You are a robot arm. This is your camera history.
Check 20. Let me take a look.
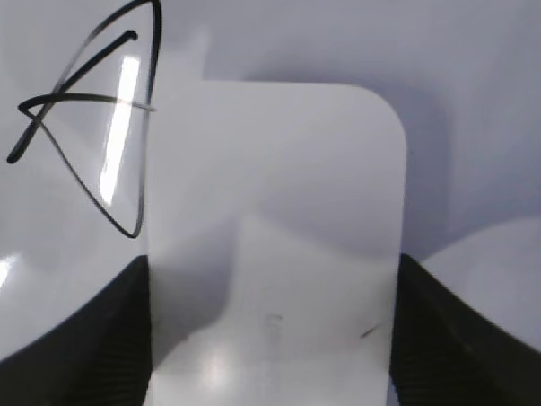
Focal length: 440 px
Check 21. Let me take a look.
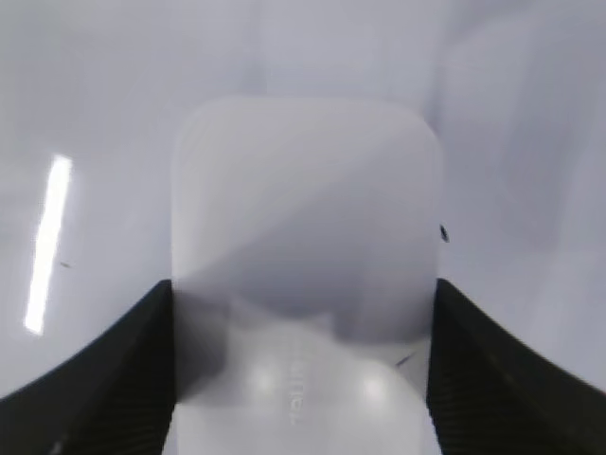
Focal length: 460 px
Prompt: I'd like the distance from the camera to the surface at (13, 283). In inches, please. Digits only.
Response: 10

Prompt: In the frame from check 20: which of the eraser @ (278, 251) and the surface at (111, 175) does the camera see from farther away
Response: surface at (111, 175)

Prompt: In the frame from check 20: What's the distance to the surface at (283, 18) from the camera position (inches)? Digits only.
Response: 5

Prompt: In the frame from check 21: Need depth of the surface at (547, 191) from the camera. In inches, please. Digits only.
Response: 10

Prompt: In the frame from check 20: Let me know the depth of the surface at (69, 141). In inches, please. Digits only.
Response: 6

